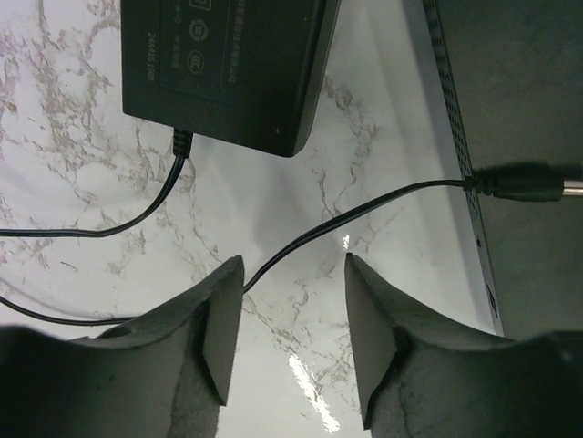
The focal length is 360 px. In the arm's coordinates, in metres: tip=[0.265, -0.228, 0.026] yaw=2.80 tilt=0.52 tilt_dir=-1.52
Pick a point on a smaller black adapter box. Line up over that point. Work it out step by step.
Smaller black adapter box: pixel (228, 64)
Going straight down, the gripper lands at: (300, 247)
Offset right in the image ≈ -0.013 m
Offset up in the image ≈ 0.077 m
Image right, in the arm's axes = (cos(yaw), sin(yaw)) = (cos(2.80), sin(2.80)) = (-0.942, 0.335)
Image up, in the arm's axes = (-sin(yaw), cos(yaw)) = (-0.335, -0.942)
Move = offset right × image right + offset up × image up = -0.013 × (-0.942, 0.335) + 0.077 × (-0.335, -0.942) = (-0.014, -0.077) m
Goal = tip + move = (0.265, -0.228) + (-0.014, -0.077) = (0.251, -0.305) m
Distance to move = √((-0.014)² + (-0.077)²) = 0.078 m
Already lined up (within 0.02 m)? 0.078 ≥ 0.02, so no
